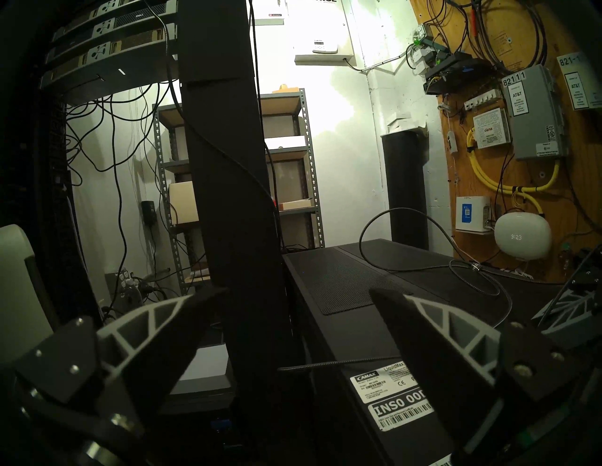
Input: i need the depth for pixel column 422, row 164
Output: 1.632 m
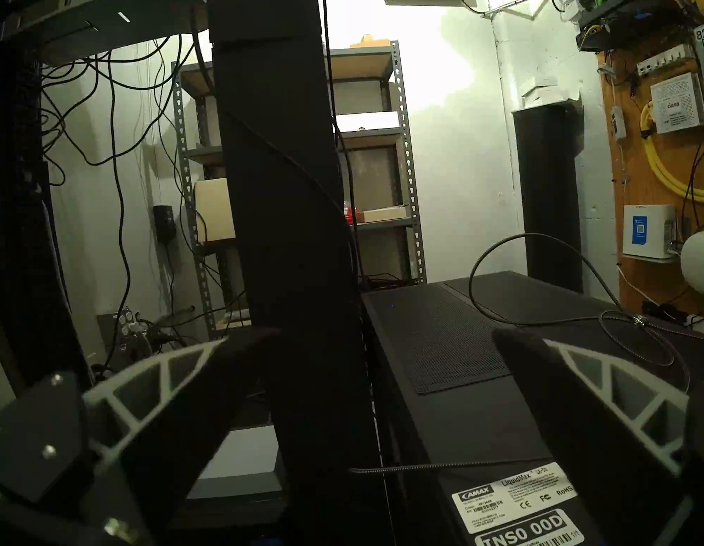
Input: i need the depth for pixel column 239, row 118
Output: 0.402 m
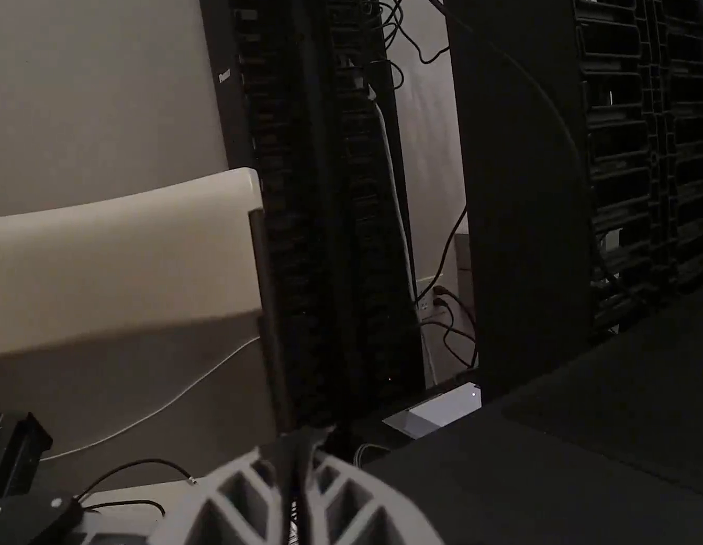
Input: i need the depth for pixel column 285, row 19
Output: 0.961 m
